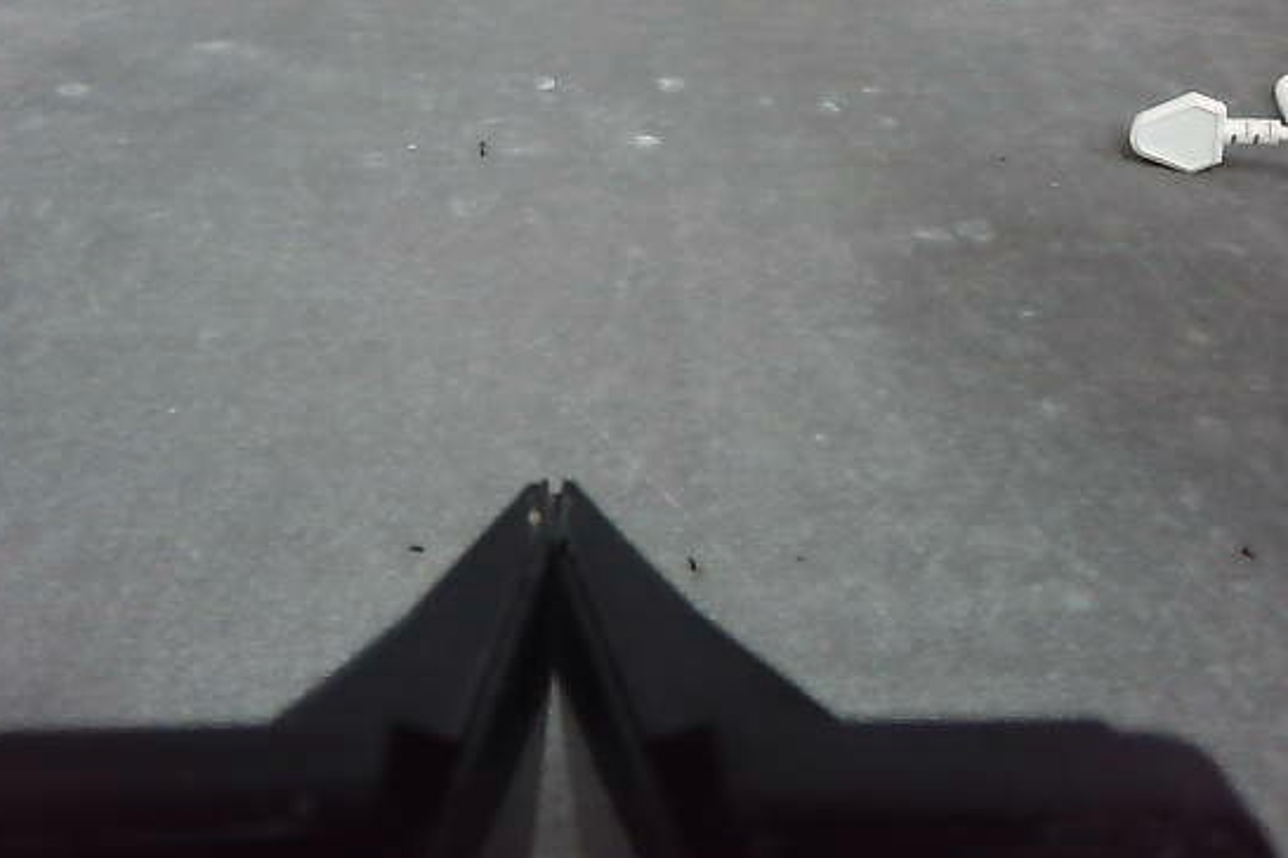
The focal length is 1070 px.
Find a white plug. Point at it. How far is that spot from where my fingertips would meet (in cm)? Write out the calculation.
Where the fingertips would meet: at (550, 516), depth ≈ 13.3 cm
White plug: at (1190, 130), depth ≈ 46.2 cm
Ahead = object depth - fingertip depth = 46.2 - 13.3 = 32.9 cm
Right of the fingertips ≈ 27.4 cm
Down from the fingertips ≈ -10.0 cm
Distance = sqrt(ahead^2 + right^2 + down^2) = sqrt(32.9^2 + 27.4^2 + (-10.0)^2) = 44.0 cm
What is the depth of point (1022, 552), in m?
0.280
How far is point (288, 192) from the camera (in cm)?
44.2
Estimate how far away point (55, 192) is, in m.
0.440
